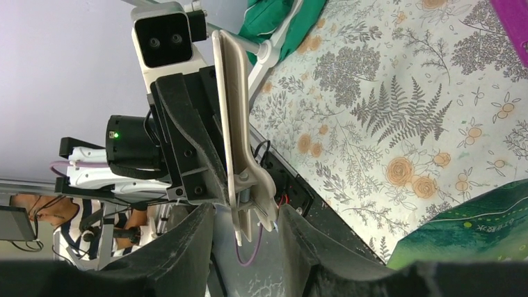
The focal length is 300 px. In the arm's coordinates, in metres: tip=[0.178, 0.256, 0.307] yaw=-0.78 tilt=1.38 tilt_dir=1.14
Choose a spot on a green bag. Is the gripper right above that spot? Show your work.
Green bag: at (486, 231)
Going straight down, the gripper lands at: (441, 225)
Error right in the image ≈ 0.025 m
Error up in the image ≈ -0.006 m
Image right, in the arm's axes = (cos(yaw), sin(yaw)) = (cos(-0.78), sin(-0.78)) = (0.711, -0.703)
Image up, in the arm's axes = (-sin(yaw), cos(yaw)) = (0.703, 0.711)
Move = error right × image right + error up × image up = 0.025 × (0.711, -0.703) + (-0.006) × (0.703, 0.711) = (0.014, -0.022) m
Target = tip + move = (0.178, 0.256) + (0.014, -0.022) = (0.192, 0.234) m
Length of the move = √(0.014² + (-0.022)²) = 0.026 m
Lined up (within 0.02 m)? 0.026 ≥ 0.02, so no
